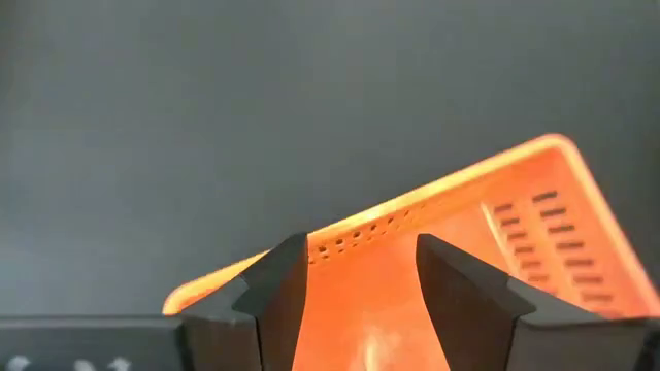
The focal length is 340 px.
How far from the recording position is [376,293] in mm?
165

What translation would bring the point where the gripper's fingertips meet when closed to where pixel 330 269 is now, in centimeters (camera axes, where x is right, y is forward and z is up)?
(-1.1, 5.6, -2.1)

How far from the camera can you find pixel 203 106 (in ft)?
0.57

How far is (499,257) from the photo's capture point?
0.17 m

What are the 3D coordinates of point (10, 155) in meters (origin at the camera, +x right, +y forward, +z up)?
(-0.162, 0.166, 0.017)

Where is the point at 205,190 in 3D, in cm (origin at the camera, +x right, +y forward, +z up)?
(-6.4, 16.8, -0.1)

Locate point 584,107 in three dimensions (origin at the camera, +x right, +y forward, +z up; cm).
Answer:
(14.2, 18.7, 4.6)

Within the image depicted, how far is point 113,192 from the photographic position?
0.545 ft

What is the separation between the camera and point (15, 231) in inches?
6.32

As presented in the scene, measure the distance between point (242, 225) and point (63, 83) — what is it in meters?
0.12

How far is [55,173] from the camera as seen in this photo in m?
0.17

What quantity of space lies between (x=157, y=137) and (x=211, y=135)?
28 mm

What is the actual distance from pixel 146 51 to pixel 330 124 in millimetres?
107

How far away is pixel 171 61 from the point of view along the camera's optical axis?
178 mm

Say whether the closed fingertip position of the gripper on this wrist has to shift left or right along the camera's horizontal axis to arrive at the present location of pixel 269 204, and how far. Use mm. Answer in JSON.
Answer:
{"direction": "left", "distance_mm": 42}

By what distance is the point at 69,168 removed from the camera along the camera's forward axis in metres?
0.17

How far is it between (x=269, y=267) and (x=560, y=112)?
0.618 feet

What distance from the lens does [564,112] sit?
7.31 inches

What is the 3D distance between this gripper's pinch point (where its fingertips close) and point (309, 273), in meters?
0.06

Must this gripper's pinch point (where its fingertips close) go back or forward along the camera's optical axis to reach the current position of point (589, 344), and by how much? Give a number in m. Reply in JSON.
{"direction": "back", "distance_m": 0.066}

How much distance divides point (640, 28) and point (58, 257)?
34.3 centimetres

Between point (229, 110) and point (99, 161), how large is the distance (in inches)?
2.76
